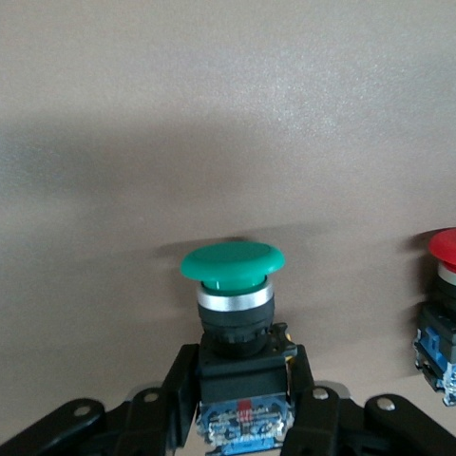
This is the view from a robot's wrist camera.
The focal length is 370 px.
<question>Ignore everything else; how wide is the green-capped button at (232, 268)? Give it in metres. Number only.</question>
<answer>0.037</answer>
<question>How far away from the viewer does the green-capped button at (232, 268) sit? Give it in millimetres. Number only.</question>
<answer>132</answer>
